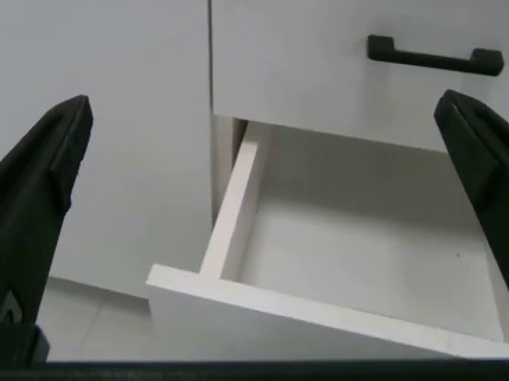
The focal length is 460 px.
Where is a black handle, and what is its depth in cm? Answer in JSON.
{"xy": [434, 57], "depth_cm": 35.3}
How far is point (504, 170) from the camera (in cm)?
10.1
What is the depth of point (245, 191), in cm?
44.7
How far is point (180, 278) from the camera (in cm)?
33.9
